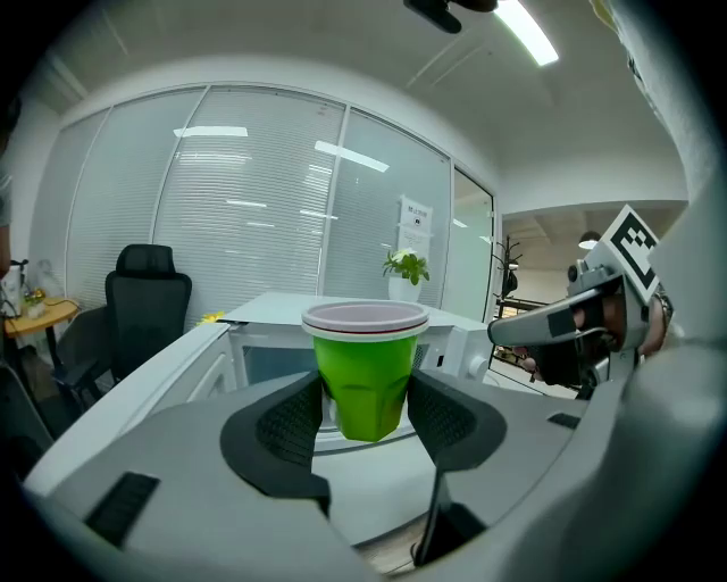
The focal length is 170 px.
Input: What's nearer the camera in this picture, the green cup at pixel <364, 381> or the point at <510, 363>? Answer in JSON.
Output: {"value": "green cup at pixel <364, 381>"}
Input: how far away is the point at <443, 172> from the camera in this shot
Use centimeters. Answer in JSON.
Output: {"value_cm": 144.7}
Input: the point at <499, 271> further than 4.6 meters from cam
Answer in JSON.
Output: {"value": false}
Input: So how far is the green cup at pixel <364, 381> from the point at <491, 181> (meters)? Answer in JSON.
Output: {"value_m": 2.910}
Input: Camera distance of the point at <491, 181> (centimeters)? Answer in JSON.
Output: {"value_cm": 182.3}
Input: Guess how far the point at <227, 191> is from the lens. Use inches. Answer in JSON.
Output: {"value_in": 31.6}
